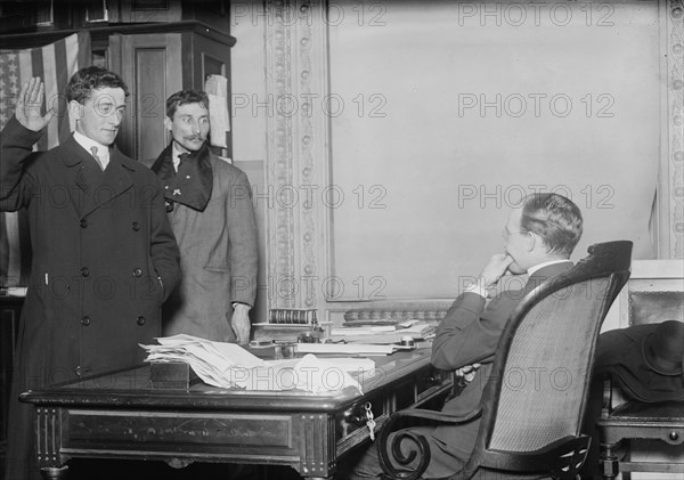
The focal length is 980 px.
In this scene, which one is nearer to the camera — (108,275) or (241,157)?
(108,275)

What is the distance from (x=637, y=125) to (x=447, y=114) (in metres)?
1.10

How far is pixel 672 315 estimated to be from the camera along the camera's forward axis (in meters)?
4.85

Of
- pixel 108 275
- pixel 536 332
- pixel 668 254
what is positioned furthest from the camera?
pixel 668 254

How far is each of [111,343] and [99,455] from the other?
118cm

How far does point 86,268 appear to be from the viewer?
12.9 feet

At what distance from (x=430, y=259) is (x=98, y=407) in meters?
3.37

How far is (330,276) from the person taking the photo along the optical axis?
19.7 ft

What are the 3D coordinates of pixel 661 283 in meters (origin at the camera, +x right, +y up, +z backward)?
(1.60, -0.22, -4.88)

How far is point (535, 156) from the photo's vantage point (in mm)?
5730

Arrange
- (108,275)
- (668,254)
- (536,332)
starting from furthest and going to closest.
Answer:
(668,254) → (108,275) → (536,332)

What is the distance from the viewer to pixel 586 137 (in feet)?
18.6

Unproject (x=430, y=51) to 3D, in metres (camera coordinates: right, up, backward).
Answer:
(0.53, 1.14, -5.91)

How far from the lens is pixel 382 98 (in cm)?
598

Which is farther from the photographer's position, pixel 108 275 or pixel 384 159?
pixel 384 159

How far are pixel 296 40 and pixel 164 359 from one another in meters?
3.51

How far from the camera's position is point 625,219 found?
18.4 ft

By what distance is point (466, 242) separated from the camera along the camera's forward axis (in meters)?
5.83

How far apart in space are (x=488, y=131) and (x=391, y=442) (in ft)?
10.5

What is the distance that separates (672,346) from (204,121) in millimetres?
2473

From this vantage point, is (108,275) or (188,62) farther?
(188,62)

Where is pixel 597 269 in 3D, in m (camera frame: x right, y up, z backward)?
(0.74, -0.09, -2.83)

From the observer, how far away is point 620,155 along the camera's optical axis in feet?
18.5
